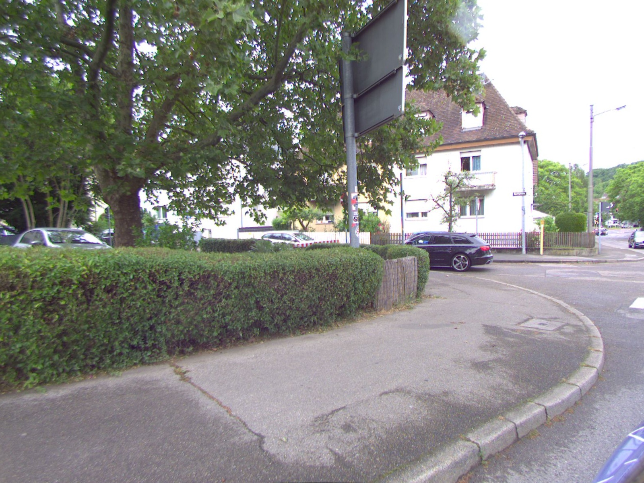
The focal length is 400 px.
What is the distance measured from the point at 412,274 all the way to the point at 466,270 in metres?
8.59

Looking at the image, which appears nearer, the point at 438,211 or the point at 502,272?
the point at 502,272

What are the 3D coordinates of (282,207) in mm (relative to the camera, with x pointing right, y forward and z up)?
(-1312, 13170, 1076)

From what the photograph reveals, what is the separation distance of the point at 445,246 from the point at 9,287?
46.9 ft

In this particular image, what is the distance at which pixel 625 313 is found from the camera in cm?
763

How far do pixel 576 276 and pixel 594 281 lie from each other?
1.52 metres

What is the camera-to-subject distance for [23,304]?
3.16 metres

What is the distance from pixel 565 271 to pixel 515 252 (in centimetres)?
720

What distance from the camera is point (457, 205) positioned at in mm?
26629

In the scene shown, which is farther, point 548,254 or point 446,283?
point 548,254

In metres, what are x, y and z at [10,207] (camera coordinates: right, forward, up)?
(-16.84, 21.50, 1.74)

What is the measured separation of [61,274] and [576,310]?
788 centimetres

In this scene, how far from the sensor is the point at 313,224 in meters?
32.2

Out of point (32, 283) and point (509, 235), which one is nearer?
point (32, 283)

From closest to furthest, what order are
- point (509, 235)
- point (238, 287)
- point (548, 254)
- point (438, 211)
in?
point (238, 287) → point (548, 254) → point (509, 235) → point (438, 211)

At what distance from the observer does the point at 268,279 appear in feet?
15.6

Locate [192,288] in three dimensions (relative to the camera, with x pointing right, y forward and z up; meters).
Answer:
(-1.37, 4.24, -0.48)

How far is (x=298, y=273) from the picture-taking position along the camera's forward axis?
16.4 ft

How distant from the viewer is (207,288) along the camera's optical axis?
4214 mm

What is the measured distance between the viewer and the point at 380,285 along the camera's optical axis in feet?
21.6

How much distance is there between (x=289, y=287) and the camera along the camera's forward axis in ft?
16.4

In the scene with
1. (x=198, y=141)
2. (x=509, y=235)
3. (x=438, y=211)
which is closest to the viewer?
(x=198, y=141)

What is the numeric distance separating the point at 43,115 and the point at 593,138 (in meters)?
32.8
